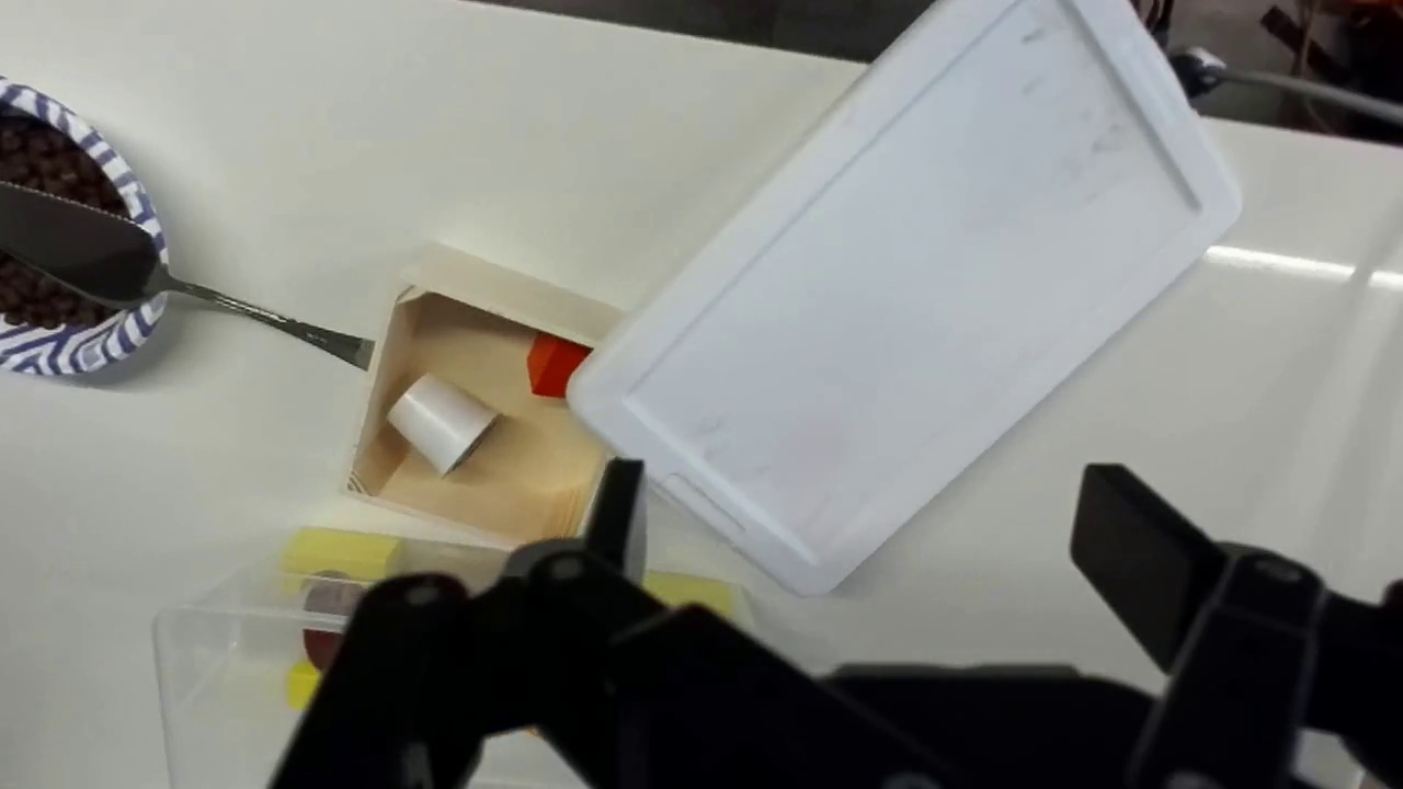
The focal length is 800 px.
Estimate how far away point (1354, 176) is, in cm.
43.6
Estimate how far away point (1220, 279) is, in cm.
45.7
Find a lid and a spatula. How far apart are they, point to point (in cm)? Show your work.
Lid: at (911, 284), depth ≈ 41.3 cm
Spatula: at (88, 247), depth ≈ 39.6 cm
Difference in the image plane ≈ 41.0 cm
Depth difference = 41.3 - 39.6 = 1.7 cm
Straight-line distance = √(difference in the image plane² + depth difference²) = √(41.0² + 1.7²) = 41.0 cm
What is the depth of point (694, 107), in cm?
42.0
